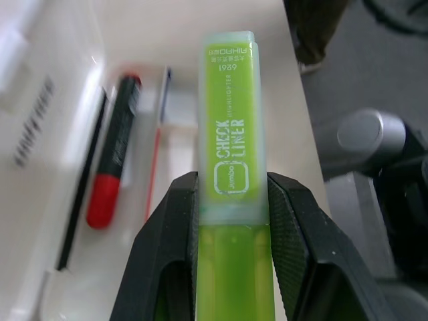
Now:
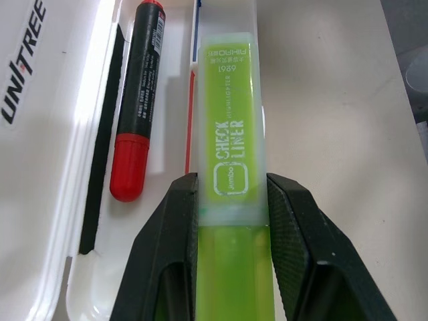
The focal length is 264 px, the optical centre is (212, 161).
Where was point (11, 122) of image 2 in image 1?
[19, 165]
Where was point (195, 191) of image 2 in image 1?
on the gripper
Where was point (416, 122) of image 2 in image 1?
[326, 174]
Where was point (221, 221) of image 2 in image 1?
moved
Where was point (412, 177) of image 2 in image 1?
hidden
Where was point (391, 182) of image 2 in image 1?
hidden
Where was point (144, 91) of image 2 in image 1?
[119, 142]
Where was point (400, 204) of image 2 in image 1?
hidden
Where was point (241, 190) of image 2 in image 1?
moved
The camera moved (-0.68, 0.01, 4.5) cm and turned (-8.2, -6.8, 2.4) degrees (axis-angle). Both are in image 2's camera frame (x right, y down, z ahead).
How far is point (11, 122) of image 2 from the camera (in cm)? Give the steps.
Match in image 1: (19, 165)
Lens distortion: too large to triangulate
Depth by eye ≈ 9.1 cm
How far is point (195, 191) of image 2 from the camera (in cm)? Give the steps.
Match in image 1: it moves with the camera, so can't triangulate
Depth by eye ≈ 8.5 cm
